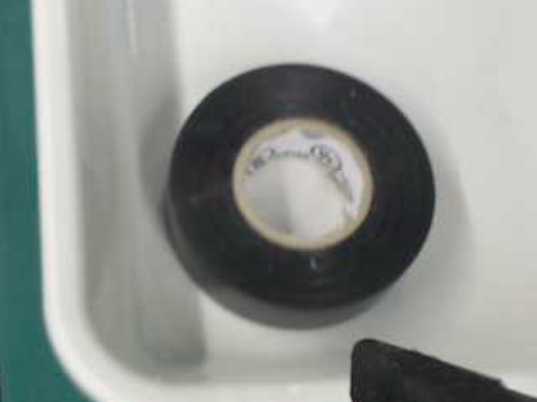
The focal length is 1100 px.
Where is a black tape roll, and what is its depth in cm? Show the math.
Location: (316, 117)
Endpoints: (198, 108), (394, 279)
Size in pixels = √((394 - 198)² + (279 - 108)²) = 260 px
True size ≈ 6.8 cm
Depth = focal length · true size / size in pixels = 1100 · 6.8 / 260 = 28.8 cm
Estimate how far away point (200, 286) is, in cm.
29.4
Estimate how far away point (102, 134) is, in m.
0.291
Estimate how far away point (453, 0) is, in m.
0.332
